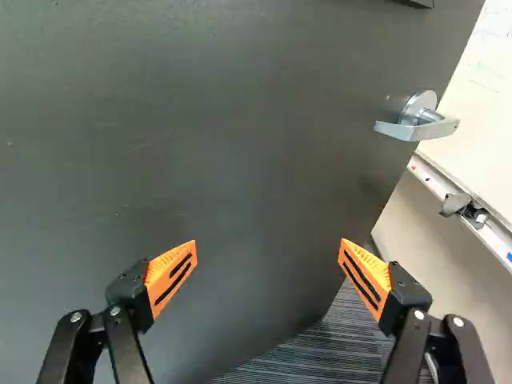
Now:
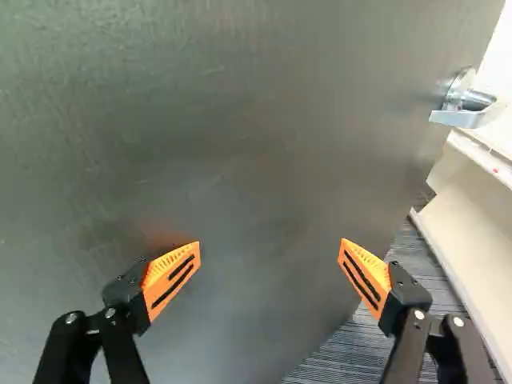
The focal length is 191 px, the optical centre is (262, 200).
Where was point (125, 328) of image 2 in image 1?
on the gripper
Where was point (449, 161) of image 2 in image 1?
hidden
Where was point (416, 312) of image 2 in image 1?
on the gripper
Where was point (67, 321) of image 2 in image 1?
on the gripper
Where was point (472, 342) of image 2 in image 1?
on the gripper
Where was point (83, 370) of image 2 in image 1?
on the gripper
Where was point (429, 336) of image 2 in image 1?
on the gripper
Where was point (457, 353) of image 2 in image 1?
on the gripper
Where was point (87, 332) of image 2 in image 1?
on the gripper
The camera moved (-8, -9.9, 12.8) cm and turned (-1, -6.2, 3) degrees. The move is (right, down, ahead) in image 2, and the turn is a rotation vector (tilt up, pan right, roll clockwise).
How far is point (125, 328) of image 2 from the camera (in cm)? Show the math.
In image 1: it moves with the camera, so can't triangulate
Depth by eye ≈ 9.4 cm
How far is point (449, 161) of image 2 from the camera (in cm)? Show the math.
In image 1: hidden, so can't triangulate
Depth by eye ≈ 133.0 cm
